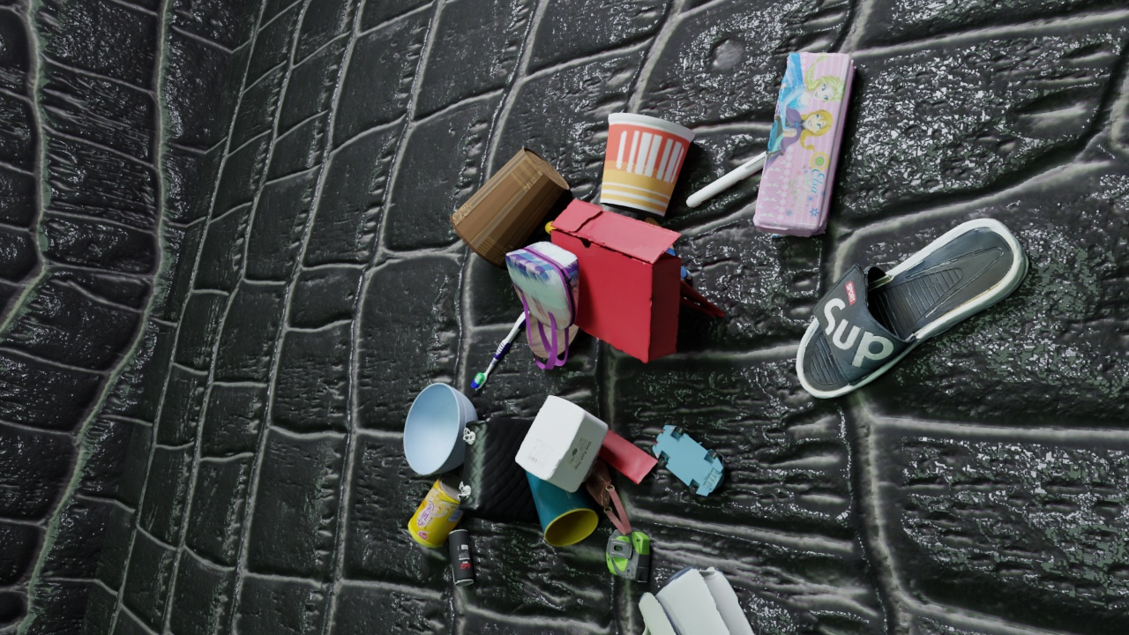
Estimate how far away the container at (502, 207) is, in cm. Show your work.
Opposite edges: (471, 249), (553, 167)
Real size across the line of sight ~ 19.2 cm
Size in the image = sqrt((553 - 471)**2 + (249 - 167)**2) = 116 px
Focal length ~ 810 px
Depth = focal length * real size / size in the image = 810 * 19.2 / 116 = 134.1 cm
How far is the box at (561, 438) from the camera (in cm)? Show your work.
Opposite edges: (579, 406), (543, 480)
Real size across the line of sight ~ 11.1 cm
Size in the image = sqrt((579 - 543)**2 + (480 - 406)**2) = 82 px
Depth = focal length * real size / size in the image = 810 * 11.1 / 82 = 109.6 cm
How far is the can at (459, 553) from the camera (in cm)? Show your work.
Opposite edges: (457, 529), (464, 585)
Real size across the line of sight ~ 8.9 cm
Size in the image = sqrt((464 - 457)**2 + (585 - 529)**2) = 56 px
Depth = focal length * real size / size in the image = 810 * 8.9 / 56 = 128.7 cm
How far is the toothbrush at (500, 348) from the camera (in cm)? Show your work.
Opposite edges: (525, 316), (472, 390)
Real size across the line of sight ~ 15.1 cm
Size in the image = sqrt((525 - 472)**2 + (390 - 316)**2) = 91 px
Depth = focal length * real size / size in the image = 810 * 15.1 / 91 = 134.4 cm
